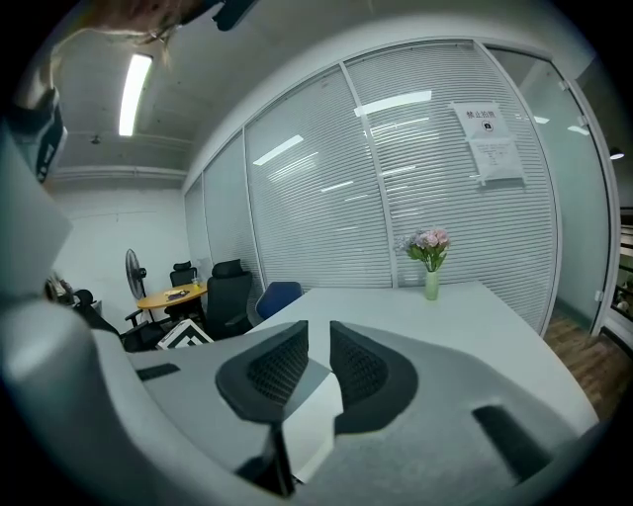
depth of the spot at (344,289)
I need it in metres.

roughly 0.913 metres

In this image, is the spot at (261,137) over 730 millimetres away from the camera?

yes

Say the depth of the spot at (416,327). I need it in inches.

roughly 15.9 inches

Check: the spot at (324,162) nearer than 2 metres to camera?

yes

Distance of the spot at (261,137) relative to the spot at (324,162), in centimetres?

roughly 76.0 centimetres

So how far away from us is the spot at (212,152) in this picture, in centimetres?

roughly 157.4 centimetres

